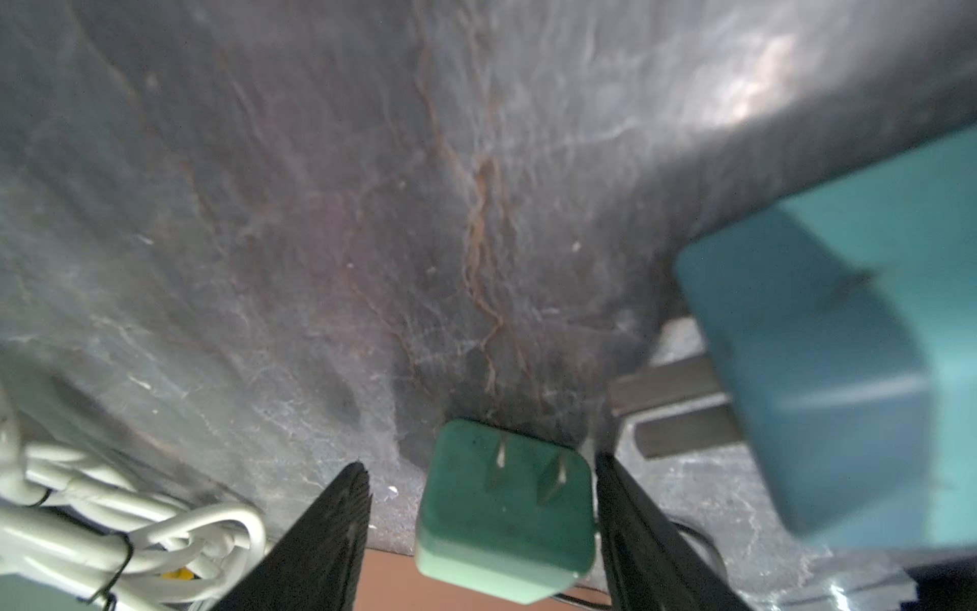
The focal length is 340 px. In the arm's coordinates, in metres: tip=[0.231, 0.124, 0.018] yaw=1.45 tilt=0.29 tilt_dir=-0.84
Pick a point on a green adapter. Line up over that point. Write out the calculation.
Green adapter: at (505, 507)
Where the gripper would land: (482, 490)
Gap right in the picture: about 0.006 m
Gap up in the picture: about 0.009 m (as if seen from straight overhead; perspective puts the point's pixel below the landing spot)
Picture right, in the arm's axes = (cos(yaw), sin(yaw)) = (cos(1.45), sin(1.45)) = (0.121, 0.993)
Picture up, in the arm's axes = (-sin(yaw), cos(yaw)) = (-0.993, 0.121)
Move = gap right * picture right + gap up * picture up = 0.006 * (0.121, 0.993) + 0.009 * (-0.993, 0.121) = (-0.008, 0.007) m
Target = tip + move = (0.231, 0.124) + (-0.008, 0.007) = (0.223, 0.131) m
Distance to move = sqrt((-0.008)^2 + 0.007^2) = 0.011 m
Lined up already (within 0.02 m)? 0.011 < 0.02, so yes
